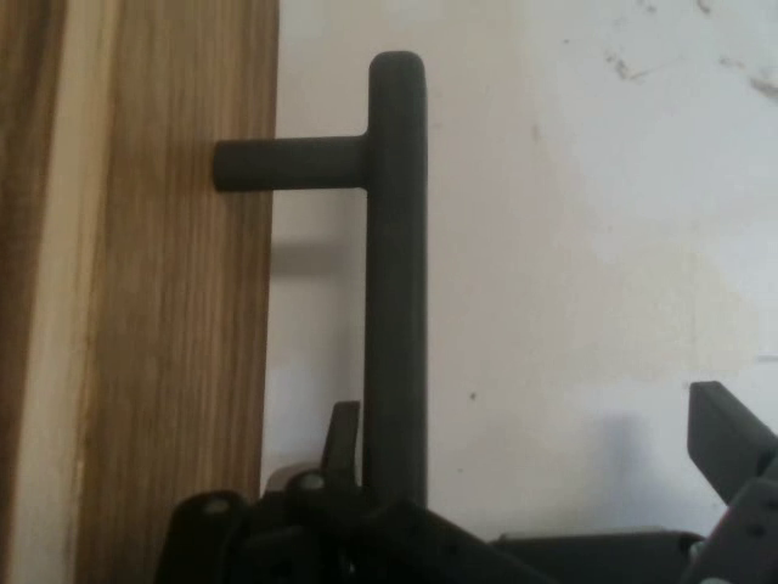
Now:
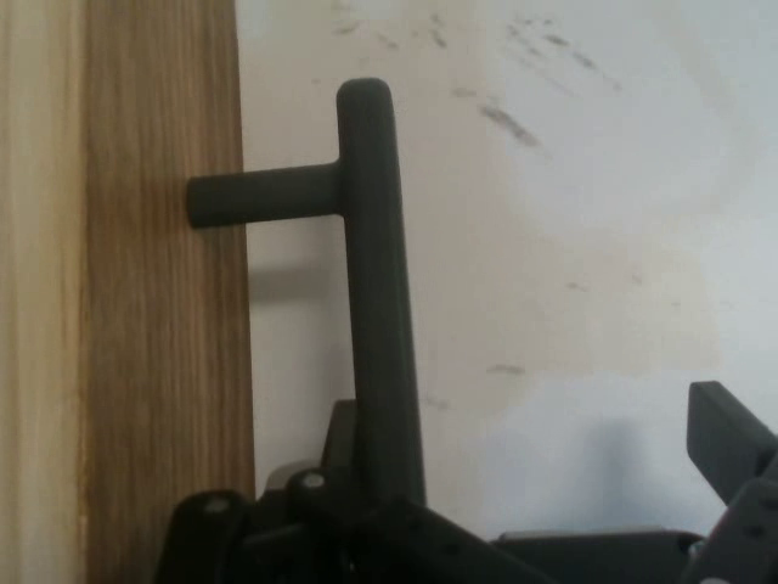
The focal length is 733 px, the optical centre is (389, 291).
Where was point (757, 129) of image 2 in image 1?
out of view
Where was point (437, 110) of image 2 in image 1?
[704, 79]
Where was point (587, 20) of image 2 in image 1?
out of view
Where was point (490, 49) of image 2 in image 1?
[763, 20]
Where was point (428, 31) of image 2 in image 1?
out of view
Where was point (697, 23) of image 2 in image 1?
out of view
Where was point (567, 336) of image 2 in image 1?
out of view
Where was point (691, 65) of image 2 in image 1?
out of view
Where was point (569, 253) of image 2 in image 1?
out of view
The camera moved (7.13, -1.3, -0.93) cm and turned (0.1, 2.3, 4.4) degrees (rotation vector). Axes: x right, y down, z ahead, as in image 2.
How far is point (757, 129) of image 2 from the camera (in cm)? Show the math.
Same point in image 1: out of view, so can't triangulate
Depth ≈ 24.5 cm
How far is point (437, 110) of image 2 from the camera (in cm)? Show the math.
Same point in image 1: (704, 79)
Lens distortion: small
Corrected for the turn = (704, 79) rotated by (-0.1, -2.3, -4.4) degrees = (653, 62)
Parallax in x = 653 - 437 = 216 px
Pixels from centre = 653 - 389 = 264 px
Depth = (focal length · move right - pixels from centre · move ahead) / parallax = (733 · 7.13 - 264 · (-0.93)) / 216 = (5226.29 - (-245.52)) / 216 = 5471.81 / 216 = 25.3 cm
